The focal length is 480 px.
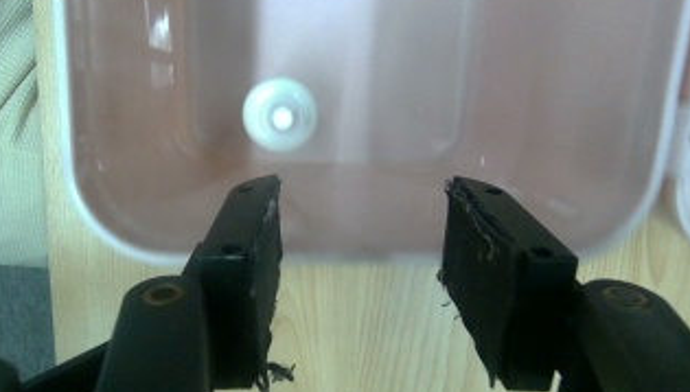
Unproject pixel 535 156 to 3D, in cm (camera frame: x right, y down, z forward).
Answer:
(7.9, -1.6, 20.2)

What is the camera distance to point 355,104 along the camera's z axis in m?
0.24

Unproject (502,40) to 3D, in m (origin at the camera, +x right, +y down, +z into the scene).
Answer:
(0.073, -0.073, 0.226)

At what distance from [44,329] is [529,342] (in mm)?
986

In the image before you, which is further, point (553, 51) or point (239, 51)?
point (239, 51)

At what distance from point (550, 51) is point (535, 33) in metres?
0.02

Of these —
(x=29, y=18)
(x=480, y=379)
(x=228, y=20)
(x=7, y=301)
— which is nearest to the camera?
(x=228, y=20)

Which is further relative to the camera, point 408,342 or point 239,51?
point 408,342

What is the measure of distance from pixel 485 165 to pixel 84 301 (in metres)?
0.22

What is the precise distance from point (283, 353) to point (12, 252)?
0.18 metres

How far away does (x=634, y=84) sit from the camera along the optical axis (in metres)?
0.16

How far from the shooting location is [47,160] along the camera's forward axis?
0.749 feet

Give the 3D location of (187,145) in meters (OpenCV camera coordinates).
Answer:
(-0.077, -0.025, 0.228)

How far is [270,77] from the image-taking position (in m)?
0.23

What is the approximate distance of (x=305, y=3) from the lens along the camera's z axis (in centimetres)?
22.6

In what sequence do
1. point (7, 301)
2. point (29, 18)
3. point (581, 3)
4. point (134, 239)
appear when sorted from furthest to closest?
point (7, 301) → point (29, 18) → point (581, 3) → point (134, 239)

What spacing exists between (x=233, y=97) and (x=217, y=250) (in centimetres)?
17.0

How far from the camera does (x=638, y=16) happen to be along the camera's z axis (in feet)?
0.51

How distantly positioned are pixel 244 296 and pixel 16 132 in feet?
0.83

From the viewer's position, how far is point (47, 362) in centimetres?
86.0

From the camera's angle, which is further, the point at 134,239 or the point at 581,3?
the point at 581,3

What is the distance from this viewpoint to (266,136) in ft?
0.78

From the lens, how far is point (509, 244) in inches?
3.10
